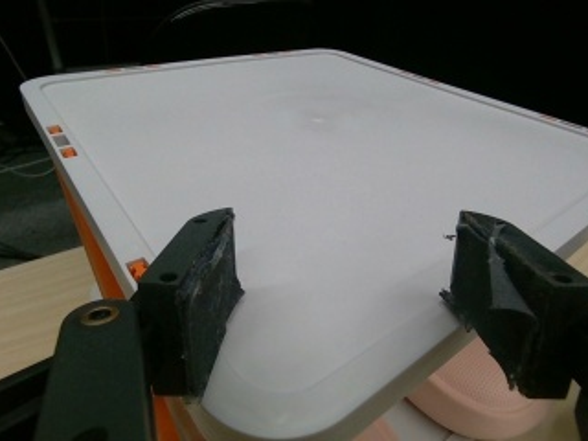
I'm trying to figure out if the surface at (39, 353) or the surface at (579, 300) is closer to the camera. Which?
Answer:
The surface at (579, 300) is in front.
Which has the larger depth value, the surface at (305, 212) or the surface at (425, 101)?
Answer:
the surface at (425, 101)
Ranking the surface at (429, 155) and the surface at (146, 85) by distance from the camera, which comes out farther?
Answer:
The surface at (146, 85), it's more distant.
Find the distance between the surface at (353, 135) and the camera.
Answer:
Approximately 196 mm.
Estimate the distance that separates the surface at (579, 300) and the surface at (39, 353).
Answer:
Roughly 324 mm.
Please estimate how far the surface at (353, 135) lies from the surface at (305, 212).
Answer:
Straight line: 83 mm.
